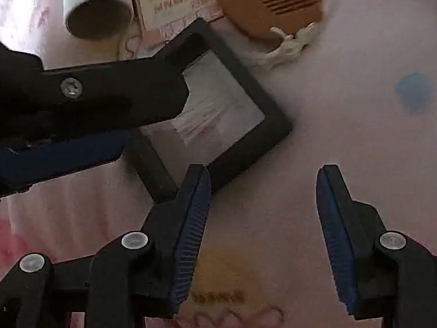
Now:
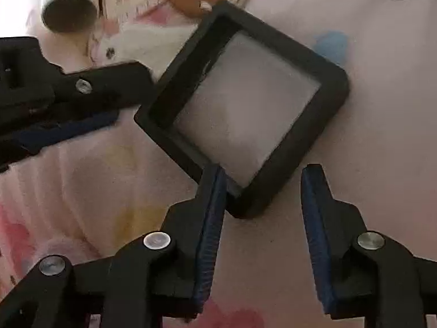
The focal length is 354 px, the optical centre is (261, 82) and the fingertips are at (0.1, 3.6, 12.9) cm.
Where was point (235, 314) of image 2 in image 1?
out of view
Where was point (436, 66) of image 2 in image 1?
out of view
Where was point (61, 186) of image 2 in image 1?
[105, 220]
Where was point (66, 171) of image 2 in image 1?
[113, 206]
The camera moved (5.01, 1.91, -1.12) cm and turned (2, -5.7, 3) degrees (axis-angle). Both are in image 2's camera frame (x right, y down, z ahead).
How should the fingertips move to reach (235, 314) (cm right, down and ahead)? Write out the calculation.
Match in image 1: out of view, so can't triangulate
Estimated depth ~ 12.3 cm
Right of the camera ~ -1.1 cm
Down from the camera ~ 9.5 cm
Offset = (right, down, depth) - fingertips = (-1.1, 9.5, 12.3) - (0.1, 3.6, 12.9) = (-1.2, 5.9, -0.6) cm
Would closing now pinch that exact spot? no
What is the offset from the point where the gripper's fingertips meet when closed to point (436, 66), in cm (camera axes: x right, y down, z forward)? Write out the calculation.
Match in image 1: out of view, so can't triangulate
Estimated depth ~ 13.3 cm
Right of the camera ~ 7.2 cm
Down from the camera ~ -0.7 cm
Offset = (right, down, depth) - fingertips = (7.2, -0.7, 13.3) - (0.1, 3.6, 12.9) = (7.1, -4.3, 0.4) cm
Would closing now pinch that exact spot? no
